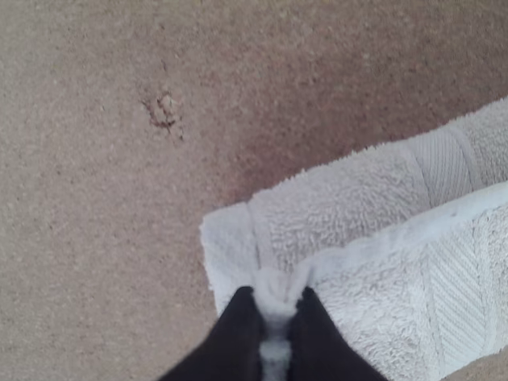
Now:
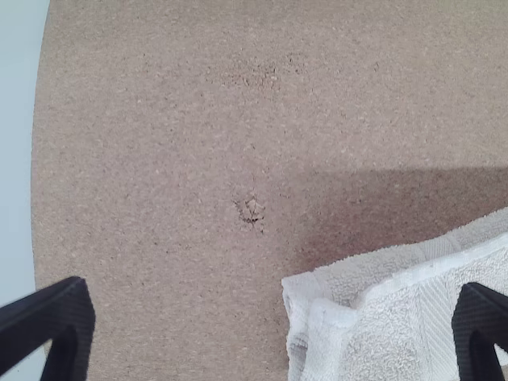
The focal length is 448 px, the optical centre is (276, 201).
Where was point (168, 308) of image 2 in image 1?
[80, 256]
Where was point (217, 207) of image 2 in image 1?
[122, 115]
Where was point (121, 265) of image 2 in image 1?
[26, 208]
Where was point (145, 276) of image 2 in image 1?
[52, 217]
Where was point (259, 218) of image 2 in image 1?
[176, 120]
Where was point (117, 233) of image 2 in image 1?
[19, 170]
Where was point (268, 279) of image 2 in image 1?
[196, 202]
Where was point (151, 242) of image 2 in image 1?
[53, 171]
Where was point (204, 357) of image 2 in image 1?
[131, 315]
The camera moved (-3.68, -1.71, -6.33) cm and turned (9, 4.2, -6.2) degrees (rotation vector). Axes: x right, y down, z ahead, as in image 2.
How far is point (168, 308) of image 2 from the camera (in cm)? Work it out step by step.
In image 1: (80, 256)
Lens distortion: too large to triangulate
Depth by eye ≈ 21.0 cm
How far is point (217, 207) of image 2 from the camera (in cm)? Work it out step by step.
In image 1: (122, 115)
Lens distortion: too large to triangulate
Depth by eye ≈ 21.5 cm
